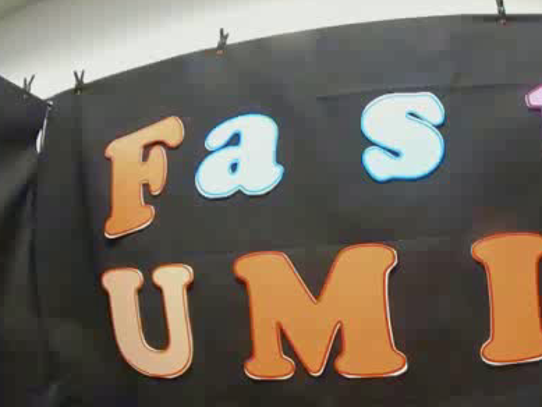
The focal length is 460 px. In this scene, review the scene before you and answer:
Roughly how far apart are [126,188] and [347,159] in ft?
2.022

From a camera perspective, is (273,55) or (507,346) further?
(273,55)

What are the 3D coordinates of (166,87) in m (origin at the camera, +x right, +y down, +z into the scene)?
(-0.328, -0.373, 1.248)

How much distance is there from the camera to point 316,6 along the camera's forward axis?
156.3 centimetres

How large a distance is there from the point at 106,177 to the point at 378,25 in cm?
86.4

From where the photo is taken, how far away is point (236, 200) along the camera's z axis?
3.478ft

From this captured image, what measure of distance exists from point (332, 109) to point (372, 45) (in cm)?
22.6

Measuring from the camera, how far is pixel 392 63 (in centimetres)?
102.3

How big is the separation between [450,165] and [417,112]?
16.5 centimetres

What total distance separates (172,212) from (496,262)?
0.780 meters

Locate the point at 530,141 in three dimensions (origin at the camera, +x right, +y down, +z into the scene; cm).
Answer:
(55.1, -16.8, 85.1)

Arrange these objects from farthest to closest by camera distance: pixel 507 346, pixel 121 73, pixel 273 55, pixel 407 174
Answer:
1. pixel 121 73
2. pixel 273 55
3. pixel 407 174
4. pixel 507 346

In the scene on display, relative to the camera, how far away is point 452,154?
908mm

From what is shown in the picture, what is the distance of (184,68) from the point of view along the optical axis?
124.5 centimetres

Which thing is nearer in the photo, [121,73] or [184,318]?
[184,318]

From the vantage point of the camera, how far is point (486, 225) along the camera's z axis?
0.844m

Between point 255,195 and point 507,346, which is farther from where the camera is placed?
point 255,195

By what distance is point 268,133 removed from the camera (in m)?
1.081

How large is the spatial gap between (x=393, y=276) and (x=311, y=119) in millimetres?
459

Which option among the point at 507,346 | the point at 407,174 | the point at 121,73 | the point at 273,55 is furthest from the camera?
the point at 121,73

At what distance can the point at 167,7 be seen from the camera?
1.674 m

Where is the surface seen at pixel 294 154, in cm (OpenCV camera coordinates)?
(5.1, -12.8, 104.0)

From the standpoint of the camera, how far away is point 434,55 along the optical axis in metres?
0.993
